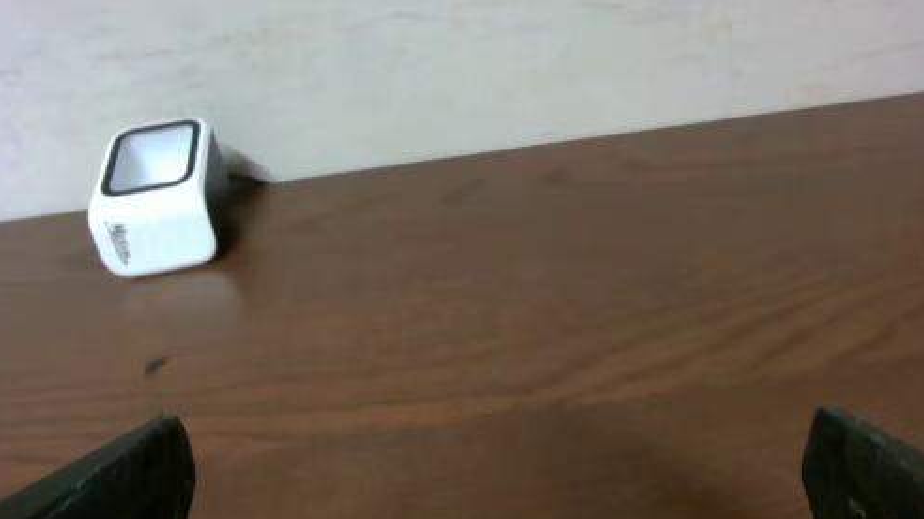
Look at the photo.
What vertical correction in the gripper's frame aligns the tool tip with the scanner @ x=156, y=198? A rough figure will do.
It's 9 centimetres down in the gripper's frame.
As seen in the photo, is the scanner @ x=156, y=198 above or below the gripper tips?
In the photo, the scanner @ x=156, y=198 is above the gripper tips.
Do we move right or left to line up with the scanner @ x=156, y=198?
Left, I think.
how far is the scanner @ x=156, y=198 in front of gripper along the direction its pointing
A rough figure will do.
Still 36 centimetres.
